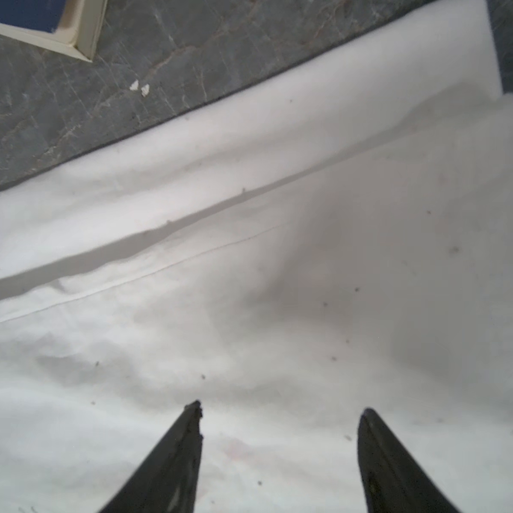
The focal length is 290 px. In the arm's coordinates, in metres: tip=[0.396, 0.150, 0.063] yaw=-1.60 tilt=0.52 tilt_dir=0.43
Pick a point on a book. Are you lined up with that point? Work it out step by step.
Book: at (60, 25)
Spot straight below the gripper: (300, 370)
Offset right in the picture ≈ -0.118 m
Offset up in the picture ≈ 0.159 m
Picture right, in the arm's axes = (cos(yaw), sin(yaw)) = (cos(-1.60), sin(-1.60)) = (-0.029, -1.000)
Picture up, in the arm's axes = (-sin(yaw), cos(yaw)) = (1.000, -0.029)
Move = offset right × picture right + offset up × picture up = -0.118 × (-0.029, -1.000) + 0.159 × (1.000, -0.029) = (0.162, 0.113) m
New position = tip + move = (0.396, 0.150) + (0.162, 0.113) = (0.558, 0.263) m
Length of the move = √(0.162² + 0.113²) = 0.198 m
Lined up (within 0.02 m)? 0.198 ≥ 0.02, so no
